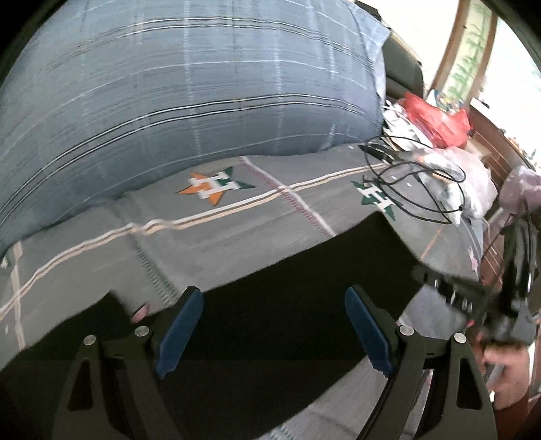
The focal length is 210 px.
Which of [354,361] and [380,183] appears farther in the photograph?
[380,183]

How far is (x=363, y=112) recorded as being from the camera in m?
0.50

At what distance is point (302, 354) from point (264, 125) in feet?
1.27

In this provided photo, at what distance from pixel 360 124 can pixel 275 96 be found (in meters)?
0.30

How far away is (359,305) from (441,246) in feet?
1.25

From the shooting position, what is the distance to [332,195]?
0.35 m

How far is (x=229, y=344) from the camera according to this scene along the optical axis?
170 millimetres

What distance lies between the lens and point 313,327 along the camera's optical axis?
7.61 inches

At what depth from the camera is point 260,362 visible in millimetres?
163

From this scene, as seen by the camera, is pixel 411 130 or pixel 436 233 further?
pixel 411 130

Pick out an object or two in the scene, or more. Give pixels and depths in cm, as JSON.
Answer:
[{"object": "red plastic bag", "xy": [436, 118], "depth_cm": 51.7}, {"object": "grey patterned bedsheet", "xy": [236, 216], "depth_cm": 27.7}, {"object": "big blue plaid pillow", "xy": [189, 94], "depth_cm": 27.0}]

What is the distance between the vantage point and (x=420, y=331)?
0.20m

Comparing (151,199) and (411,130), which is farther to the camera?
(411,130)

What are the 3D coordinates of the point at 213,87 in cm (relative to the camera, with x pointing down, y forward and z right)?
(-24.1, 28.4, -10.2)

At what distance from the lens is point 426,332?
202mm

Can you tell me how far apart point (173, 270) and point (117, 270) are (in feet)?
0.24

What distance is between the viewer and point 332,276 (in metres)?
0.23

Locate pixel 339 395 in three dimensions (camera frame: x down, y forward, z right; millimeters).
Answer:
(159, 146, 64)
